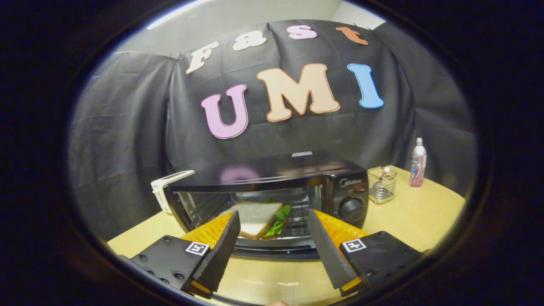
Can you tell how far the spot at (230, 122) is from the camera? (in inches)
Looks like 27.4 inches.
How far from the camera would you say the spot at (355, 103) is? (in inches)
Depth: 21.6 inches.
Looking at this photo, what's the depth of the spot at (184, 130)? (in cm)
The depth is 75.3 centimetres.
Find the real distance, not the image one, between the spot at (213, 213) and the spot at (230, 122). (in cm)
Looks like 56.1 centimetres.
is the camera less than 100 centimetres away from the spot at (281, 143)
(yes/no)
Yes.
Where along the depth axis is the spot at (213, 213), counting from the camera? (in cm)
29.0 centimetres from the camera.
